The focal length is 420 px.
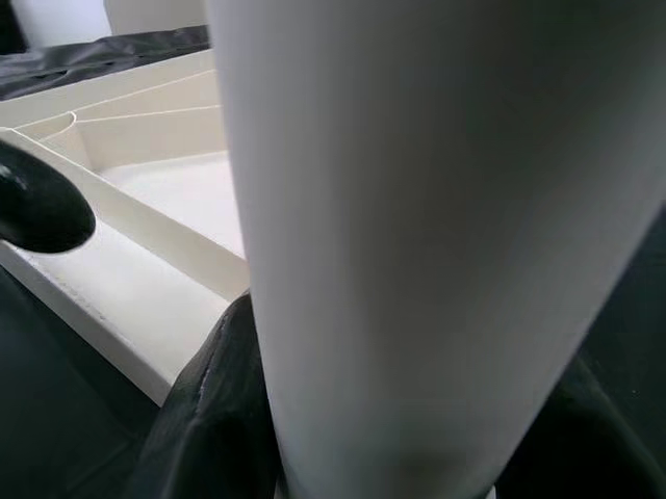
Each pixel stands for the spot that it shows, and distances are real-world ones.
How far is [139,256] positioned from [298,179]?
147mm

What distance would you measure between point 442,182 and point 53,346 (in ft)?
0.523

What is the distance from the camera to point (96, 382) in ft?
0.459

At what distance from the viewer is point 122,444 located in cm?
12.7

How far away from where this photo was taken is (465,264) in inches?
1.91

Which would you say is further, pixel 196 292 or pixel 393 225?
pixel 196 292

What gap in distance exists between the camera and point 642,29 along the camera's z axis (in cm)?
3.8

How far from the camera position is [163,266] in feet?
0.556

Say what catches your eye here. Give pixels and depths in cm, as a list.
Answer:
- leg (416, 208): 4.6 cm

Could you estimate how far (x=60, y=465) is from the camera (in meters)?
0.121

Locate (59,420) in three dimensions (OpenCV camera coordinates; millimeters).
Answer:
(-86, 56, 131)

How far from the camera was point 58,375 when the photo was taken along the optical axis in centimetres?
14.1

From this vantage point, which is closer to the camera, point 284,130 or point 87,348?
point 284,130

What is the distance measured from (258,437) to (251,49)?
0.164 ft

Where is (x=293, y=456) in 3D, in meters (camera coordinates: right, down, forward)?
(-0.006, 0.031, 0.061)

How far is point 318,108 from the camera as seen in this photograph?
0.044 meters
